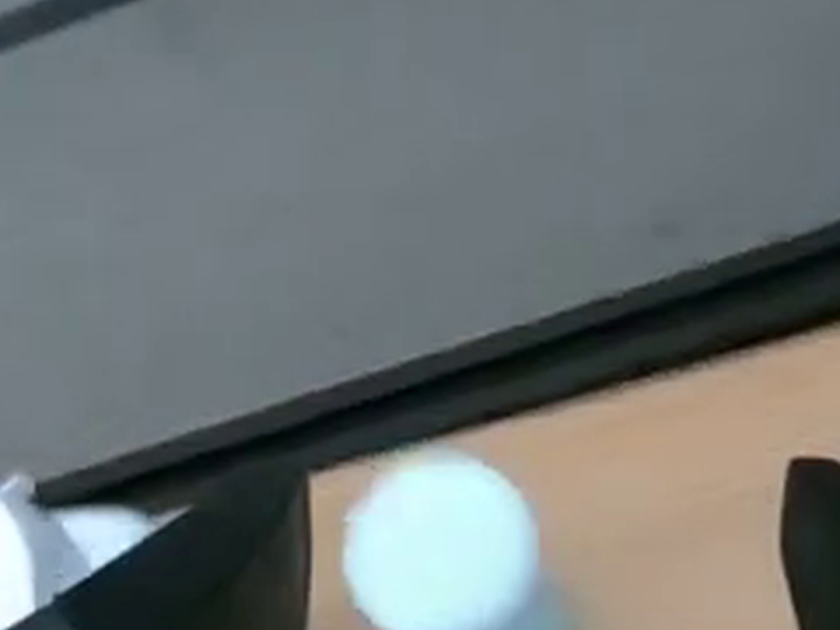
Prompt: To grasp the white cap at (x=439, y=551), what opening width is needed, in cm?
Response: 2.5 cm

